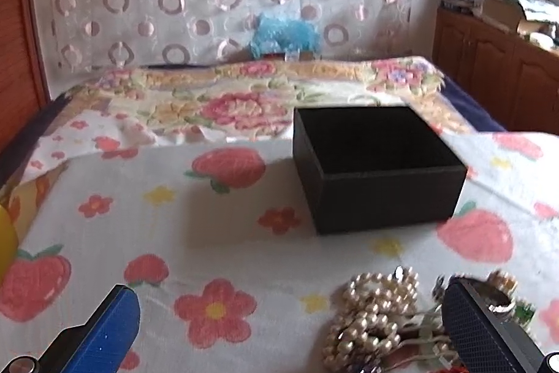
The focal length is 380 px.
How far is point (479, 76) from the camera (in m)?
1.81
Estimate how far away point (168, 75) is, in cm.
135.7
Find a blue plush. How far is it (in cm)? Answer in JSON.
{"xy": [277, 35], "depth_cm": 201.1}
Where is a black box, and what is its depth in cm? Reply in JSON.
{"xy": [392, 181], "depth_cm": 28.0}
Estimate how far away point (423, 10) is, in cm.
207.1
